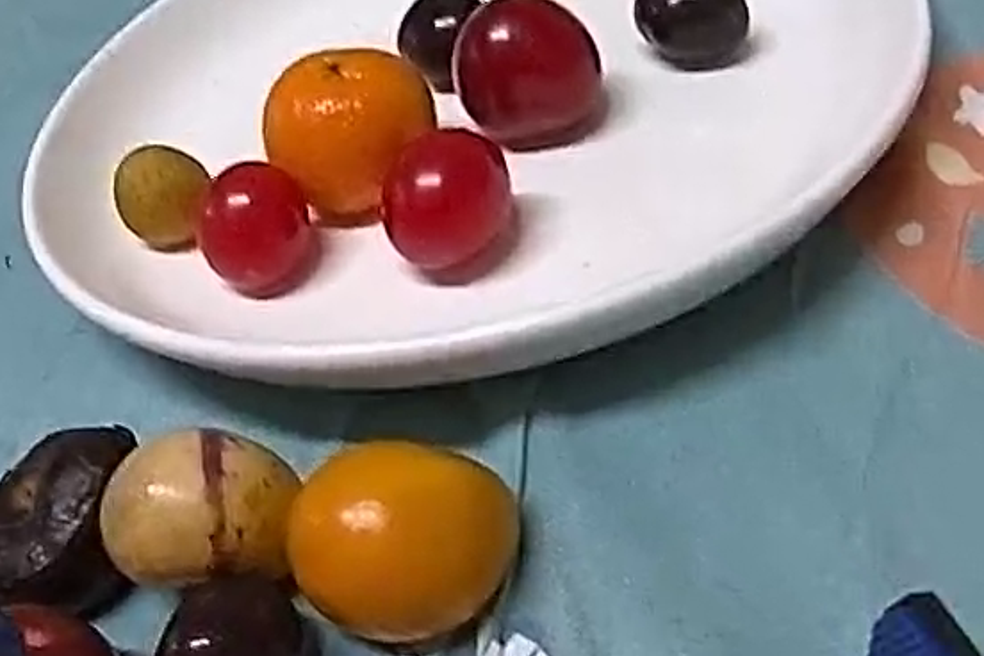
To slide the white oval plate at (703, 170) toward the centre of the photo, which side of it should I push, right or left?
right
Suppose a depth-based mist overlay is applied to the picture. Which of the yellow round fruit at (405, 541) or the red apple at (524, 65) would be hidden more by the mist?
the red apple
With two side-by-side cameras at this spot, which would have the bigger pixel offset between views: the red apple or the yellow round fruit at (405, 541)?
the yellow round fruit
